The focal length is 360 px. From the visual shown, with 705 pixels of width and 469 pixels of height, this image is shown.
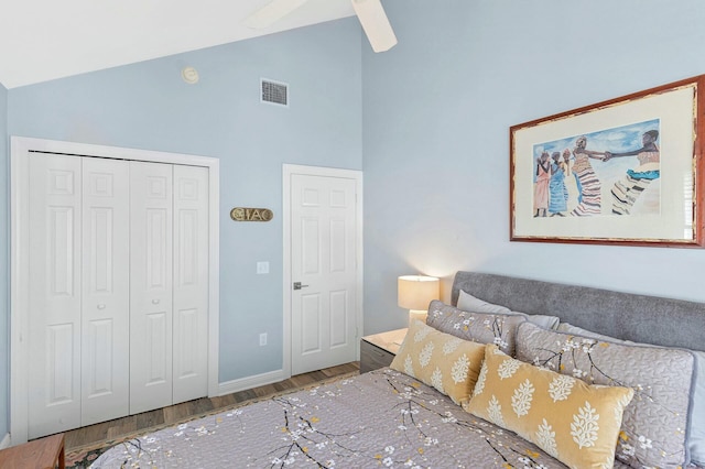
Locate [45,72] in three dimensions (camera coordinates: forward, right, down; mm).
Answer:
(2254, -1909, -1011)

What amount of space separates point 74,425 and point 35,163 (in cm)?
182

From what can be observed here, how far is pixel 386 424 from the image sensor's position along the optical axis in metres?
1.51

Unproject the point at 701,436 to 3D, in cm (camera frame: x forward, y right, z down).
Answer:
(125, 120, 69)

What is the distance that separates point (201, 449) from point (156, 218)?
1.96 meters

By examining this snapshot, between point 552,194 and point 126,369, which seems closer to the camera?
point 552,194

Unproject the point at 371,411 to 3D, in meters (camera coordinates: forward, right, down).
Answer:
(1.62, 0.09, 0.79)

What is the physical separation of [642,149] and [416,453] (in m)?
1.69

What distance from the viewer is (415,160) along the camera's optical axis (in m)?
3.09

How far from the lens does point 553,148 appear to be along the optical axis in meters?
2.08

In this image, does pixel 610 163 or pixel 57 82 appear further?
pixel 57 82

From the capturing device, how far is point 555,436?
125 cm

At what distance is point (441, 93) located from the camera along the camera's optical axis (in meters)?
2.83

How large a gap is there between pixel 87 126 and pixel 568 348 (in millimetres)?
3174

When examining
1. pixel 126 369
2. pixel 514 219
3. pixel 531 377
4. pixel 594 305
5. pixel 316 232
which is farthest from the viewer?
pixel 316 232

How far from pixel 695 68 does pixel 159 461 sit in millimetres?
2656

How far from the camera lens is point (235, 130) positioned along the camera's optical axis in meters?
3.09

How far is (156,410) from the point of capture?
2.81 m

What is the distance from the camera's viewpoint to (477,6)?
2520 mm

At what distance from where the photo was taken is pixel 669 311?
60.3 inches

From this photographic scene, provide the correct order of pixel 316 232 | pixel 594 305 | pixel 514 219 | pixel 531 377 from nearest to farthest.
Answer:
1. pixel 531 377
2. pixel 594 305
3. pixel 514 219
4. pixel 316 232

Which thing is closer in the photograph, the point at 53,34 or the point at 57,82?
the point at 53,34

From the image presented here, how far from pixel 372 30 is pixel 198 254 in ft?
7.03
